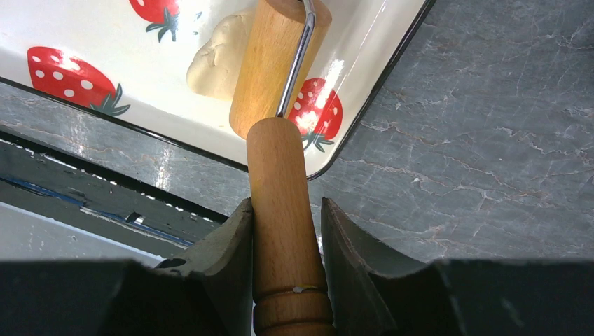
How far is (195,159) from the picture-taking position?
0.954 ft

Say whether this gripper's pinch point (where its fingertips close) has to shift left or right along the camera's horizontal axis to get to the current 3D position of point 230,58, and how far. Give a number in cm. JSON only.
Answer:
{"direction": "left", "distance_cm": 4.0}

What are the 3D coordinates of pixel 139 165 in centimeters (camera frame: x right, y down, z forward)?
(-15.9, -0.4, 30.7)

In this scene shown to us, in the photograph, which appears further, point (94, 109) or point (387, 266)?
point (94, 109)

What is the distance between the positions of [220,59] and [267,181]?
101 millimetres

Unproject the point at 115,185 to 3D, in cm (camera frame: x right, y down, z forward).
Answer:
(-19.7, 1.7, 32.9)

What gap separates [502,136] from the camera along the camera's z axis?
0.233 metres

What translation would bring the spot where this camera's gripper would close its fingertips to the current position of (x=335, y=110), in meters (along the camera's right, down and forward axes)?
(0.032, -0.062, 0.084)

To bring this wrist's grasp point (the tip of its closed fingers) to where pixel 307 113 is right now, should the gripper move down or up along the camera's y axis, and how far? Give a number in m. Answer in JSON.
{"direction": "up", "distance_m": 0.061}

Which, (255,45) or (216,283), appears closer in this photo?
(216,283)

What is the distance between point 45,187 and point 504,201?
0.486 metres

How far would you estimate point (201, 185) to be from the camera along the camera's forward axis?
0.313m

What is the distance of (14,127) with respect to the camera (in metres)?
0.294

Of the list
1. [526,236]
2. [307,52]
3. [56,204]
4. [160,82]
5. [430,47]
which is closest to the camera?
[307,52]

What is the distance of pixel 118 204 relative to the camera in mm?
349

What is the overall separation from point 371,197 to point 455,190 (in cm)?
7.5

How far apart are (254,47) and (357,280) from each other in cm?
13.8

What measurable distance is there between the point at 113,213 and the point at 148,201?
0.202 ft

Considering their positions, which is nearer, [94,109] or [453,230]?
[94,109]

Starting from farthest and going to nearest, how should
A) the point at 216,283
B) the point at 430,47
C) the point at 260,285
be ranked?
the point at 430,47 > the point at 260,285 > the point at 216,283

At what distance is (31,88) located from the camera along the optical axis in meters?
0.242

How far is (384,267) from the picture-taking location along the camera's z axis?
0.067 m

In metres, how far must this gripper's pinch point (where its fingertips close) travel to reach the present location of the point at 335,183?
0.144

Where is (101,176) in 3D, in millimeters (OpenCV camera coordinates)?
(-209, 7, 324)

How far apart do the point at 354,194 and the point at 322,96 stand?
0.110 m

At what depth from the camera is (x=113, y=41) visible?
0.717 feet

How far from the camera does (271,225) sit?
0.390 ft
